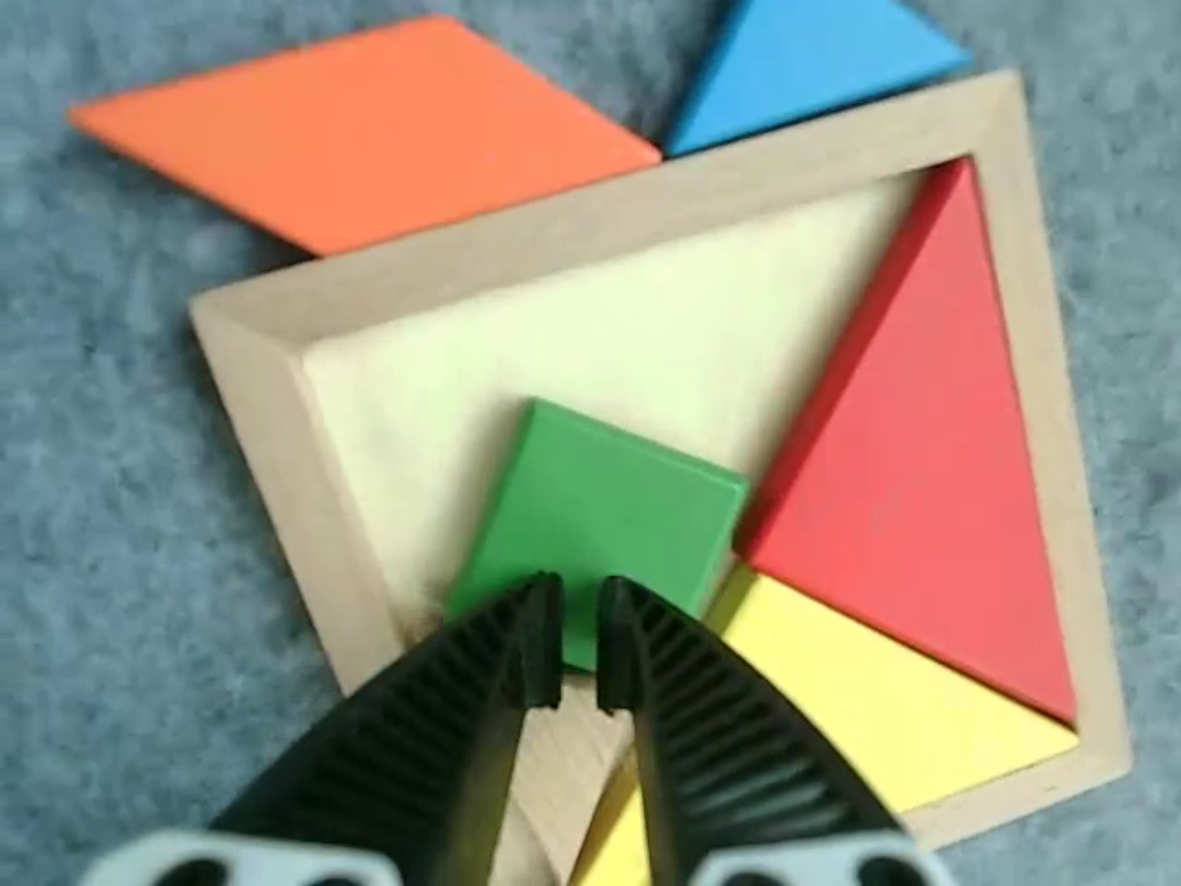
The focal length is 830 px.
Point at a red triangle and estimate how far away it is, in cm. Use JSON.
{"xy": [921, 480], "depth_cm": 12.9}
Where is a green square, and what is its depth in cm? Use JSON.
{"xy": [602, 515], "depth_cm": 12.1}
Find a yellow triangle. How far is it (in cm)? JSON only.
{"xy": [866, 709], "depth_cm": 13.5}
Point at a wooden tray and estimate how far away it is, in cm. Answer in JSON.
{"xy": [259, 405], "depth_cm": 11.1}
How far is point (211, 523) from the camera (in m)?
0.121
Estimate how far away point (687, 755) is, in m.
0.087
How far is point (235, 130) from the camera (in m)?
0.104
